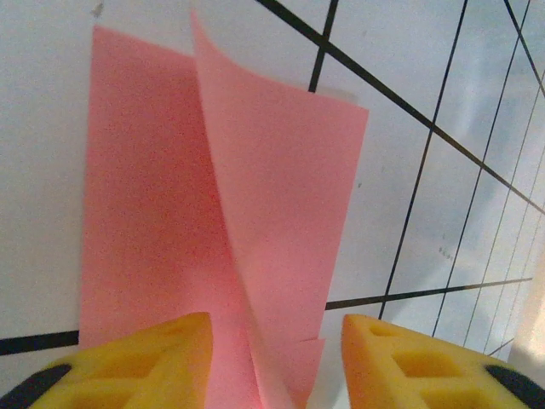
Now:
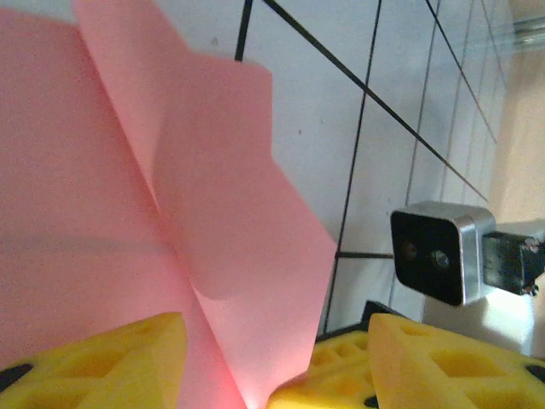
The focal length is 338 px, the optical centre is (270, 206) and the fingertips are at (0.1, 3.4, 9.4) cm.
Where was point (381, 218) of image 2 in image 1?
[432, 254]
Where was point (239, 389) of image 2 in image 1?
out of view
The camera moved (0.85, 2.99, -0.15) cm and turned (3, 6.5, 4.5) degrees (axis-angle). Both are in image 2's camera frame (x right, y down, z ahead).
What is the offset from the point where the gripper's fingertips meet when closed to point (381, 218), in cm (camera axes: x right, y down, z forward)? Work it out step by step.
Match in image 1: (432, 254)
Lens distortion: small
Without the rotation = (432, 254) rotated by (-3, -6.5, -4.5) degrees = (392, 259)
Disparity in y = 259 - 218 = 41 px
Pixels from centre = 259 - 206 = 53 px
Depth = (focal length * move down - pixels from centre * move ahead) / disparity = (338 * 2.99 - 53 * (-0.15)) / 41 = (1010.62 - (-7.95)) / 41 = 1018.57 / 41 = 24.8 cm
Right of the camera = (x - centre x) * depth / focal length = (381 - 270) * 24.8 / 338 = 8.1 cm
Down from the camera = (y - centre y) * depth / focal length = (218 - 206) * 24.8 / 338 = 0.9 cm
From the fingertips = (right, down, depth) - fingertips = (8.1, 0.9, 24.8) - (0.1, 3.4, 9.4) = (8.0, -2.5, 15.4) cm
Between the fingers? no
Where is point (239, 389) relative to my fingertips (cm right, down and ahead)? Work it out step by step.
Match in image 1: out of view, so can't triangulate
Depth by eye: about 12.6 cm
Right of the camera = (x - centre x) * depth / focal length = (239 - 270) * 12.6 / 338 = -1.2 cm
Down from the camera = (y - centre y) * depth / focal length = (389 - 206) * 12.6 / 338 = 6.8 cm
From the fingertips = (right, down, depth) - fingertips = (-1.2, 6.8, 12.6) - (0.1, 3.4, 9.4) = (-1.3, 3.4, 3.2) cm
Between the fingers? no
